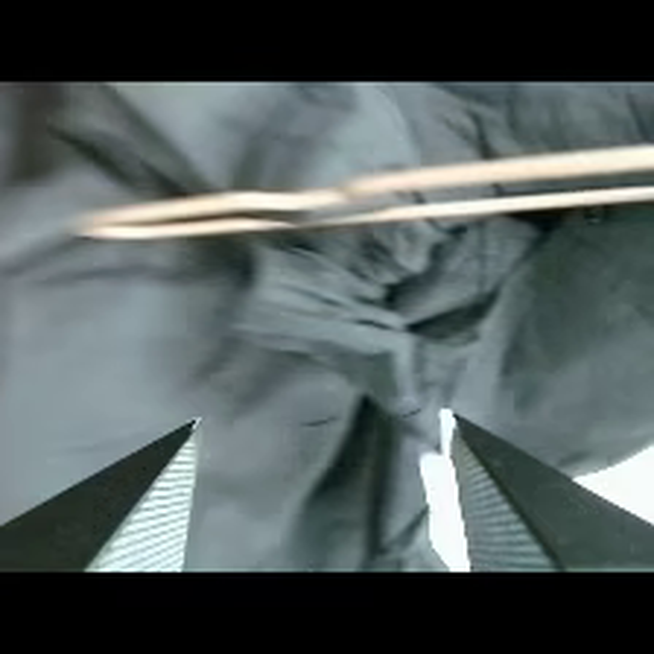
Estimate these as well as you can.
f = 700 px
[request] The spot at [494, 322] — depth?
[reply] Roughly 369 millimetres.
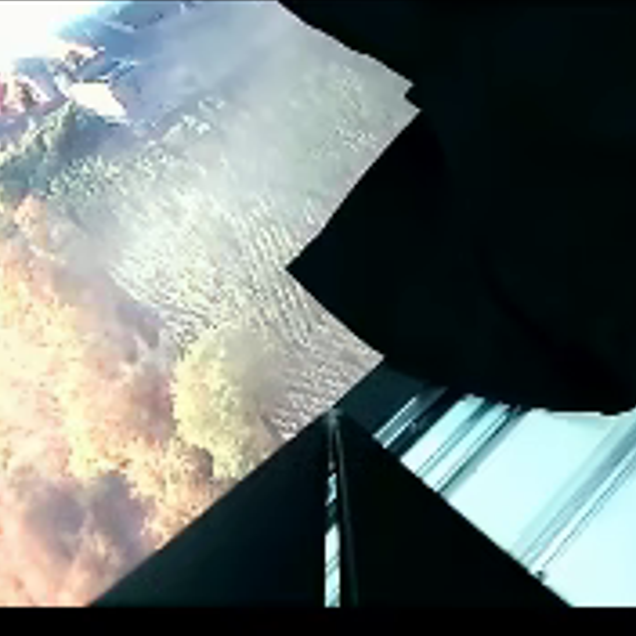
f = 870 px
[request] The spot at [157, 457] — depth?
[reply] Roughly 503 millimetres.
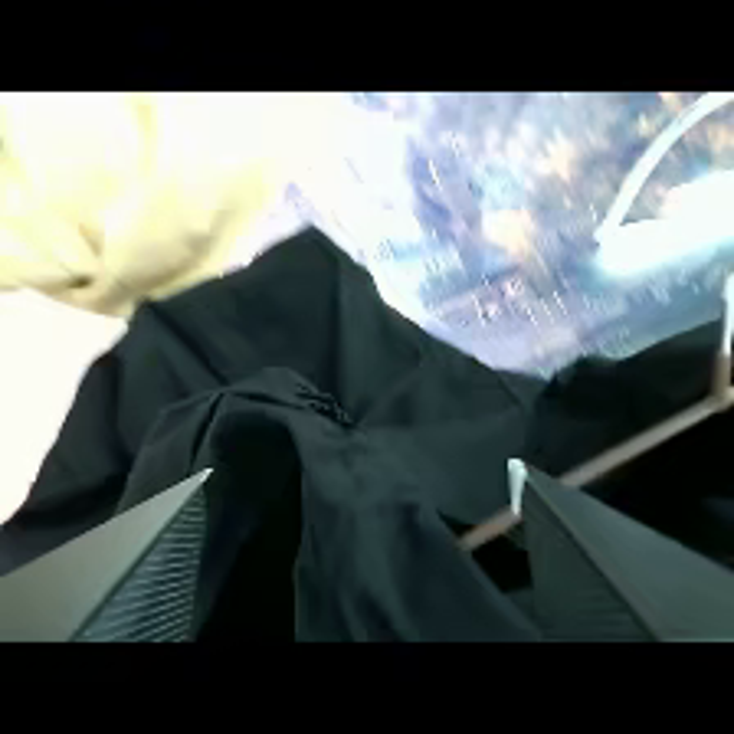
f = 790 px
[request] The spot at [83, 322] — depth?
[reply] Roughly 623 millimetres.
